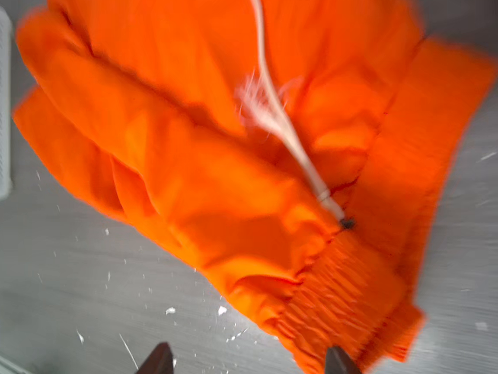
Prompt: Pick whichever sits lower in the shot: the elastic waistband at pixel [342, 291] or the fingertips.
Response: the fingertips

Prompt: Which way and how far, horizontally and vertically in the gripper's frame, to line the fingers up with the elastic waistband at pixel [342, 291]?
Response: right: 5.6 centimetres; down: 3.5 centimetres

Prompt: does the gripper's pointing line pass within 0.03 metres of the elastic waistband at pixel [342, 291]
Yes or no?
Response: no

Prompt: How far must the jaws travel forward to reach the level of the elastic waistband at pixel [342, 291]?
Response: 6.4 centimetres

